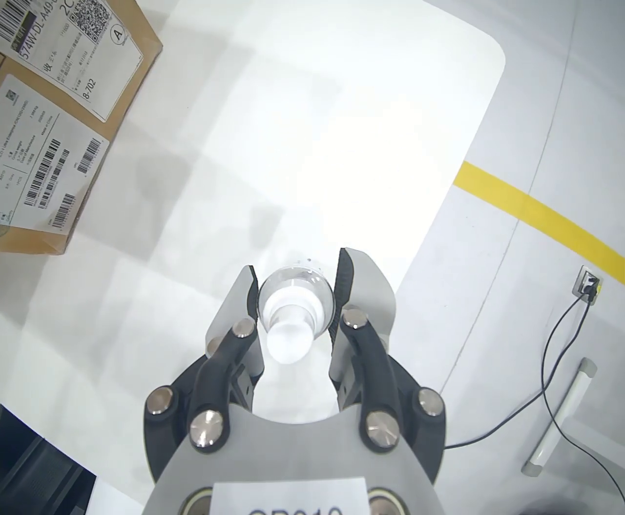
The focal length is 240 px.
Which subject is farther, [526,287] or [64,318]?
[526,287]

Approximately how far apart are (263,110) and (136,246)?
0.577 ft

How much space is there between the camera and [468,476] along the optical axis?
77.7 cm

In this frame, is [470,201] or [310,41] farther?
[470,201]

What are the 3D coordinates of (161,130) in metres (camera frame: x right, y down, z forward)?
(-0.140, -0.128, 0.220)

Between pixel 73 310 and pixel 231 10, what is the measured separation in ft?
1.118

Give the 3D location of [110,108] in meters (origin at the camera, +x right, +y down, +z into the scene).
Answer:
(-0.180, -0.142, 0.202)

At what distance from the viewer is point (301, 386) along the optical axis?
0.710 feet

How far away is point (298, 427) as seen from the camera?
0.060m

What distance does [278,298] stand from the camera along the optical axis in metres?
0.097

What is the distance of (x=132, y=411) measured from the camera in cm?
22.2

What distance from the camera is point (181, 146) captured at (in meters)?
0.219

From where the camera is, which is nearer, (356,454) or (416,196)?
(356,454)

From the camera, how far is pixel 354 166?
214 mm

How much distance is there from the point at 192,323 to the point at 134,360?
0.068 metres

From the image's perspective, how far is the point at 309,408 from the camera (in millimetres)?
216

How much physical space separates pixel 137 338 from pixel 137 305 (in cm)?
3.1

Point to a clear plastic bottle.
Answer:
(293, 312)
